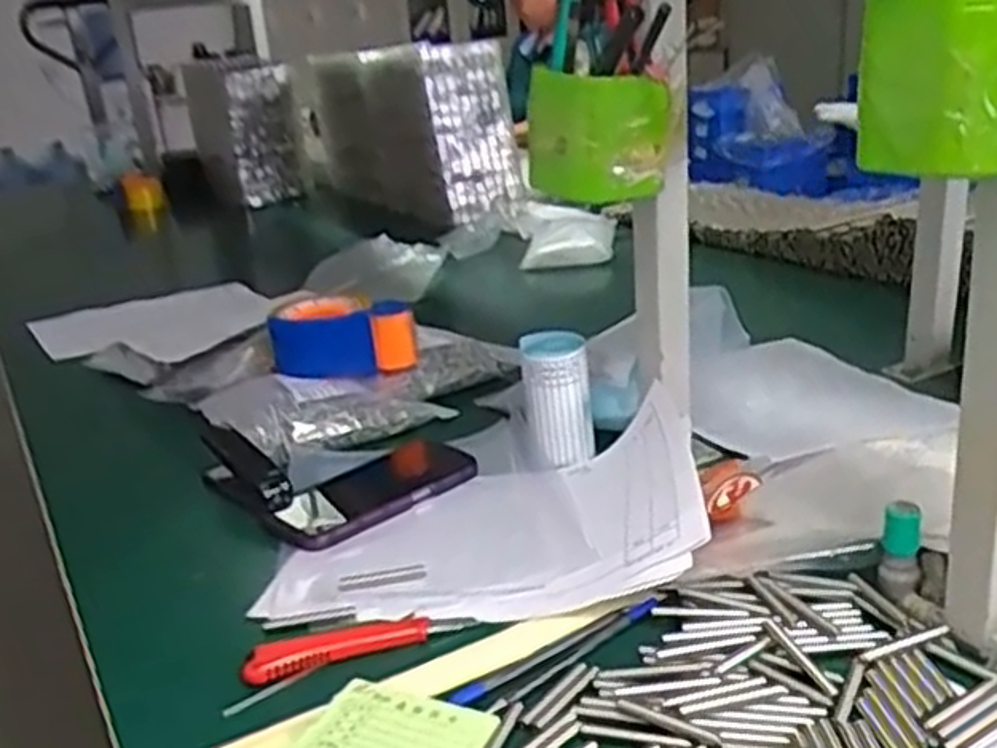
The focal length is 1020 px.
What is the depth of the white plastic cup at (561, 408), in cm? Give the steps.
Edges: (551, 330), (563, 468)
True span ≈ 11.4 cm
Span in the image = √((563 - 551)² + (468 - 330)²) = 139 px
Depth = focal length · true span / span in the image = 1020 · 11.4 / 139 = 83.7 cm
